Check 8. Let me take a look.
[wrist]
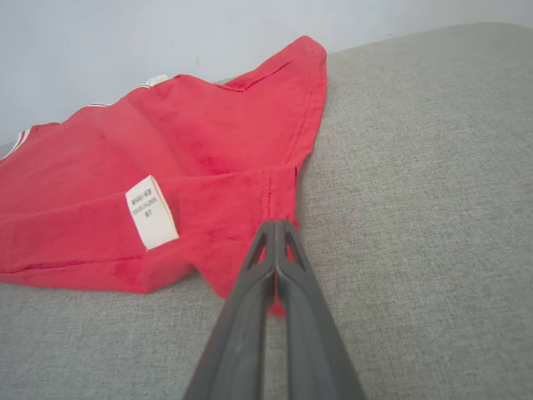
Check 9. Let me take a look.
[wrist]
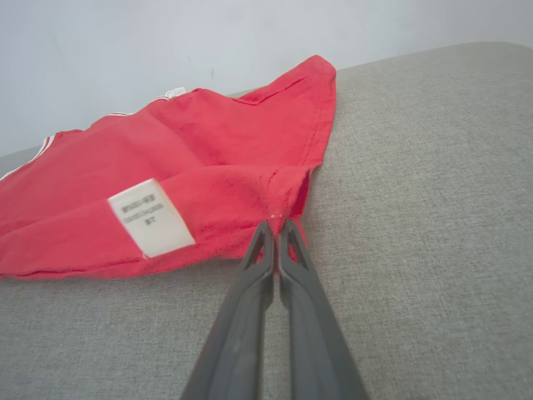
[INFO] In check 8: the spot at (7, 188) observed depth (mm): 258
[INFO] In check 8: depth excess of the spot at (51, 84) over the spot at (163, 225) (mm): 428
